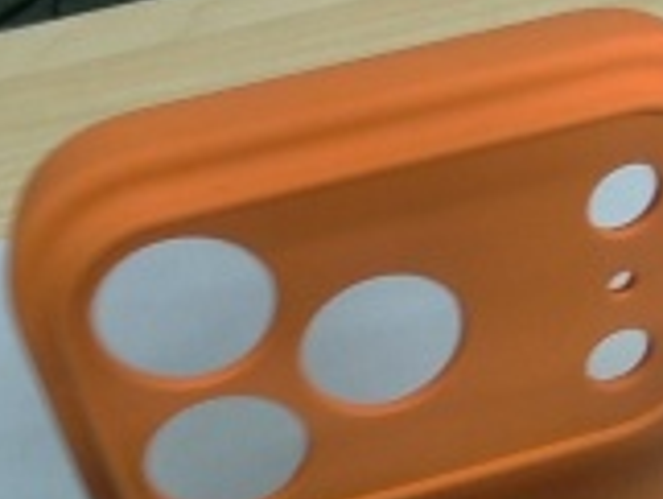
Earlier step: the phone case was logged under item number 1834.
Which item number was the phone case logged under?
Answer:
The phone case was logged under item number 1834.
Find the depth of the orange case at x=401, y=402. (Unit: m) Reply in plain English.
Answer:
I'd say 0.095m.
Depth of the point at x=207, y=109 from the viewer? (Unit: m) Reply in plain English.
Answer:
Its depth is about 0.081m.
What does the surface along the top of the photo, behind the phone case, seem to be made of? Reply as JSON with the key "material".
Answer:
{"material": "wood"}
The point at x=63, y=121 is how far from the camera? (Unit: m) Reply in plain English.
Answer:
The point at x=63, y=121 sits about 0.283m away.
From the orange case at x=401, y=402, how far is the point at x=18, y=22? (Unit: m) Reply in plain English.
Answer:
Close to 1.228m.
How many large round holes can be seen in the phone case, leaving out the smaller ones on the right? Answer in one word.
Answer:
Three
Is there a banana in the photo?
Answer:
No, there isn't.
